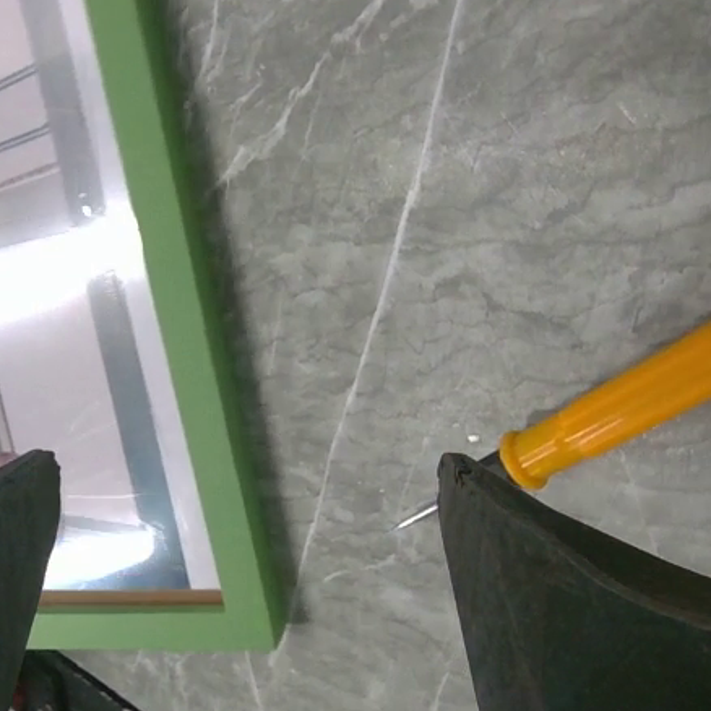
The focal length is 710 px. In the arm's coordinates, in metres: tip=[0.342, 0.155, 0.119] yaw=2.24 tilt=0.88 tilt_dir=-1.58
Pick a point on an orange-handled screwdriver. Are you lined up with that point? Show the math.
Orange-handled screwdriver: pixel (706, 364)
Going straight down, the gripper lands at: (490, 349)
Offset right in the picture ≈ 0.063 m
Offset up in the picture ≈ 0.013 m, after correcting for the viewing angle (in raw pixels, the point is below the landing spot)
Picture right, in the arm's axes = (cos(yaw), sin(yaw)) = (cos(2.24), sin(2.24)) = (-0.620, 0.784)
Picture up, in the arm's axes = (-sin(yaw), cos(yaw)) = (-0.784, -0.620)
Move = offset right × picture right + offset up × picture up = 0.063 × (-0.620, 0.784) + 0.013 × (-0.784, -0.620) = (-0.049, 0.041) m
New position = tip + move = (0.342, 0.155) + (-0.049, 0.041) = (0.293, 0.196) m
Length of the move = √((-0.049)² + 0.041²) = 0.064 m
Lined up (within 0.02 m)? 0.064 ≥ 0.02, so no
